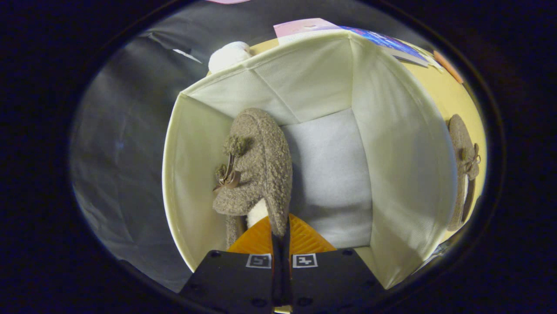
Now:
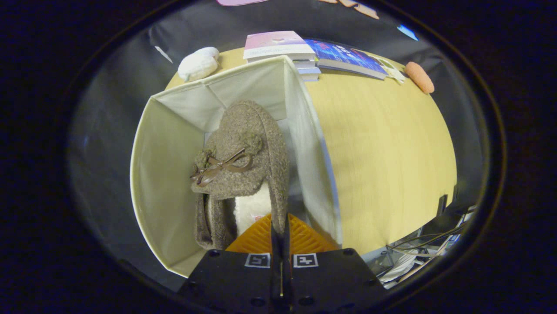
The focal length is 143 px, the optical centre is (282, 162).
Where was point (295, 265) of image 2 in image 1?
on the gripper
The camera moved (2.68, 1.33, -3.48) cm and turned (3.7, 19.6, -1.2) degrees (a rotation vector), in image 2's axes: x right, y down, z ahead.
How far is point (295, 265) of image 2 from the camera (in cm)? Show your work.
In image 1: it moves with the camera, so can't triangulate
Depth ≈ 5.5 cm
